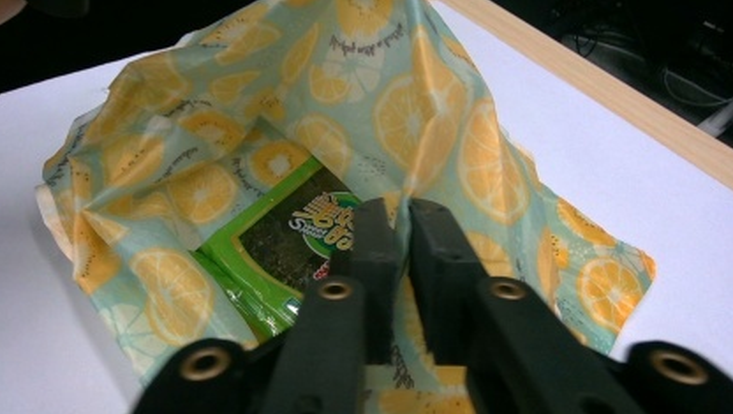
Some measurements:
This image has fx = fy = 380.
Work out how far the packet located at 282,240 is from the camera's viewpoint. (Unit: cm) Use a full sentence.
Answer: Seen from the camera, the packet located at 282,240 lies at a depth of 23 centimetres.
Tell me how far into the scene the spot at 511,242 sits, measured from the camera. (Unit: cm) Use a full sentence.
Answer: The camera sees the spot at 511,242 at a depth of 13 centimetres.
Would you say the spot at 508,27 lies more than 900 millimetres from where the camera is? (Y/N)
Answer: N.
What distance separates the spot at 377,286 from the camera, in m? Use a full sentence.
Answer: The distance from the camera to the spot at 377,286 is 0.08 metres.
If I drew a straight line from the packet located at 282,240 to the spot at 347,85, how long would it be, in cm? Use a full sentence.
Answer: Measured point to point, the packet located at 282,240 and the spot at 347,85 are 10 centimetres apart.
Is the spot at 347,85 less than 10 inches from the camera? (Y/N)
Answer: Y.
